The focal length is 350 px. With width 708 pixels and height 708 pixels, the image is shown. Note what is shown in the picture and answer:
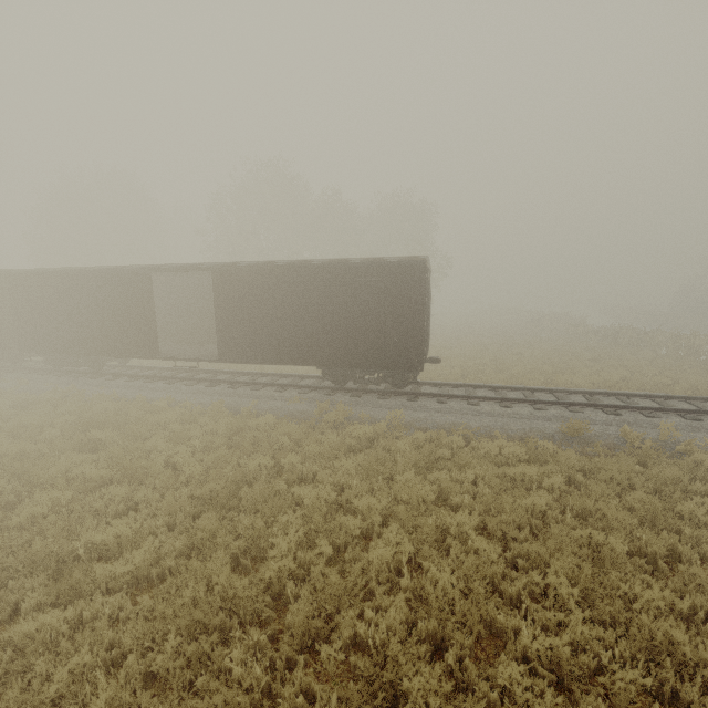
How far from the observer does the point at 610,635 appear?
4465 mm

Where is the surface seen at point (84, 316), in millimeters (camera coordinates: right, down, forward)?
(-11586, -1594, 15227)

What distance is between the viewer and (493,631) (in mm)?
4742

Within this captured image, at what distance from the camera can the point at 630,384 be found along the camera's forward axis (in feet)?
49.9

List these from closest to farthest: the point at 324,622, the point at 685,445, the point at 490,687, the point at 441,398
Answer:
the point at 490,687
the point at 324,622
the point at 685,445
the point at 441,398

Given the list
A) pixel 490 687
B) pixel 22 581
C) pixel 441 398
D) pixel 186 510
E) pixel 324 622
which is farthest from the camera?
pixel 441 398

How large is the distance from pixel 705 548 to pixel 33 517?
12147mm

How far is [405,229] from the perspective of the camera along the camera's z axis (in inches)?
1358

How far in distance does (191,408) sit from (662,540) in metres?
13.1

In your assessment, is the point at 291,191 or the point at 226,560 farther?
the point at 291,191

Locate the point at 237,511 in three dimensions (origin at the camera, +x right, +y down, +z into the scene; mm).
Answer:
(-2353, 3178, 7137)

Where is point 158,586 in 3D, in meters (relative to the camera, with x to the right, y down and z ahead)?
(-2.93, 3.50, 5.32)

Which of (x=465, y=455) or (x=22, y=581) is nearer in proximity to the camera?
(x=22, y=581)

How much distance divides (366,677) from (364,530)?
2.73 m

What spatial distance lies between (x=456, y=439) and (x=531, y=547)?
397cm

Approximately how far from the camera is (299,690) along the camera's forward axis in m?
3.93

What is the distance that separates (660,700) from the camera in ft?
13.0

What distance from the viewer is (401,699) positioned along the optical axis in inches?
144

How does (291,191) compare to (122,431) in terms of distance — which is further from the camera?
(291,191)

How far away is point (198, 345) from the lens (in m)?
17.4

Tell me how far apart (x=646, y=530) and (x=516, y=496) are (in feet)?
6.68
